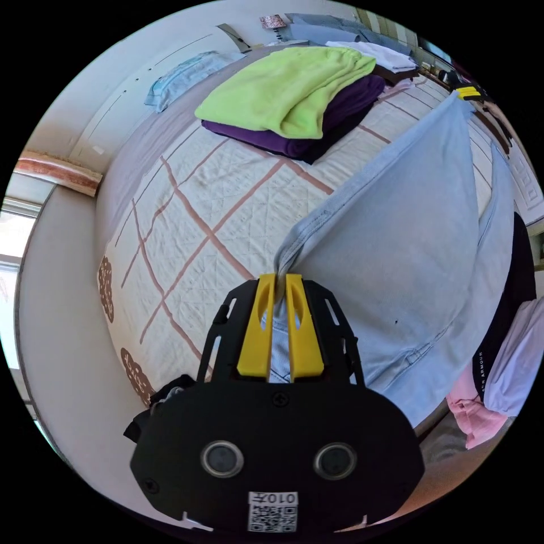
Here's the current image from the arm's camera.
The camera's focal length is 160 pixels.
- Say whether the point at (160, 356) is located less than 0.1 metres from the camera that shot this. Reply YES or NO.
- NO
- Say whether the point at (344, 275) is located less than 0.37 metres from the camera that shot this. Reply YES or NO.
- YES
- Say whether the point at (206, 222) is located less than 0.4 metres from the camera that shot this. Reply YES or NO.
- YES
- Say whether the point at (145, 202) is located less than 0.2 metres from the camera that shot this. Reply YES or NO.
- NO
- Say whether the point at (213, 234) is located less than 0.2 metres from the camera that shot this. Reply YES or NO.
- NO
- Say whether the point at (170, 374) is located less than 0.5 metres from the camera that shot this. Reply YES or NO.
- YES
